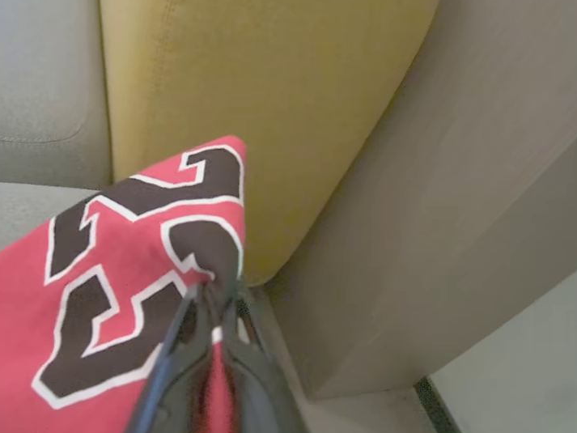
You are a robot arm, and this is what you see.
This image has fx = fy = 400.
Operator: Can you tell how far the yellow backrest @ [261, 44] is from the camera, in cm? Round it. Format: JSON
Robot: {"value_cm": 39}
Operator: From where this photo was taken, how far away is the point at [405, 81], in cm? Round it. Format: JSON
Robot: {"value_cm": 52}
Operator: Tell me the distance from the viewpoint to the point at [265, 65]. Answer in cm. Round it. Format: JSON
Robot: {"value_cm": 41}
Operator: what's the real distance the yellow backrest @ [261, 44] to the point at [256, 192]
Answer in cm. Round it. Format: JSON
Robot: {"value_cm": 18}
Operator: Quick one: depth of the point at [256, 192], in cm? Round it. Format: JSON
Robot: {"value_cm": 52}
